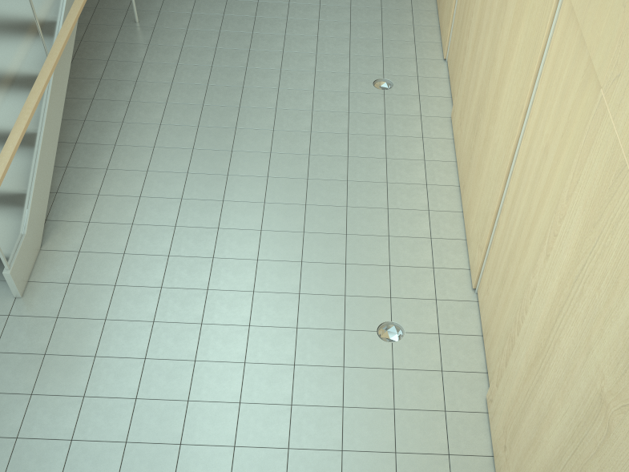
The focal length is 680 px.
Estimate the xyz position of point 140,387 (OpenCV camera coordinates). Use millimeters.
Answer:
(-1100, 931, 4242)

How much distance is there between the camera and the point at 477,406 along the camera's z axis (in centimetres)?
416

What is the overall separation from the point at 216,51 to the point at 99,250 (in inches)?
113

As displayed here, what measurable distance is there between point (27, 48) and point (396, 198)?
110 inches

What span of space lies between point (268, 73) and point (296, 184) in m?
1.66

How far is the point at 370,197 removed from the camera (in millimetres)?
5713

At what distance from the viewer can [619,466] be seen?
86.8 inches

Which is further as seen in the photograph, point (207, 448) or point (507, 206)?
point (507, 206)

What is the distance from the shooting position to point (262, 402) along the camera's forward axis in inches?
164

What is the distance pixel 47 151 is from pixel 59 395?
6.67ft

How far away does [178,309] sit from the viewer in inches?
187

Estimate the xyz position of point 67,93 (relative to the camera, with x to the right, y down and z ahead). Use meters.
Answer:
(-2.18, -1.19, 6.71)

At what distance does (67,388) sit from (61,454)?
0.49m

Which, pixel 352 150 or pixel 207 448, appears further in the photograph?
pixel 352 150

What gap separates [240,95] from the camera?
676cm

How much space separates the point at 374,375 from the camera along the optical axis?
4341 millimetres

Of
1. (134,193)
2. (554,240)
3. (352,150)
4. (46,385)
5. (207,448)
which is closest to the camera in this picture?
(554,240)

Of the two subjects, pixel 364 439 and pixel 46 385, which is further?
pixel 46 385

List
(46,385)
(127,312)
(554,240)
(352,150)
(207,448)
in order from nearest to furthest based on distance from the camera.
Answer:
(554,240) → (207,448) → (46,385) → (127,312) → (352,150)

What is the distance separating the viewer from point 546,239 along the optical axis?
3.36 metres

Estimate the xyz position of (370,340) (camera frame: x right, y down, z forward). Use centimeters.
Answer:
(38, 68, 457)

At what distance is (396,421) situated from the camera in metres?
4.07

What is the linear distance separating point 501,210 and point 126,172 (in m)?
3.06
